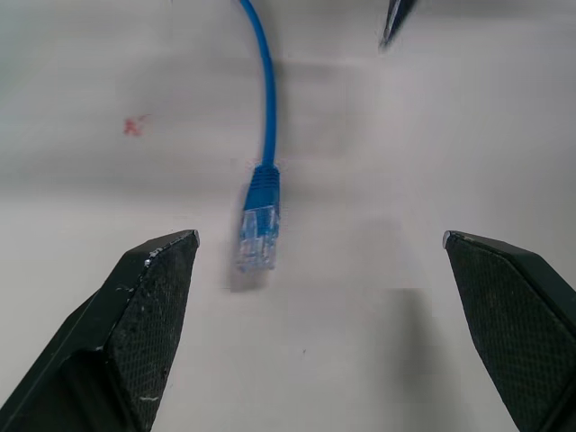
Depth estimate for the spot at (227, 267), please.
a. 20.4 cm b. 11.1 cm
b
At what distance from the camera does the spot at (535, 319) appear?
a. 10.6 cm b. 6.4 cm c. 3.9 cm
b
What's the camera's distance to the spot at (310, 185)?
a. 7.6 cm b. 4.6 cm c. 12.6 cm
c
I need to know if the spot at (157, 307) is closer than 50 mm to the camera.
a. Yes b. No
b
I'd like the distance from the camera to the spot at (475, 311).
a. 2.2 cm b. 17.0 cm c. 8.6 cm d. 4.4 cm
c
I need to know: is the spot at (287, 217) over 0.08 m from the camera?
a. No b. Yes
b
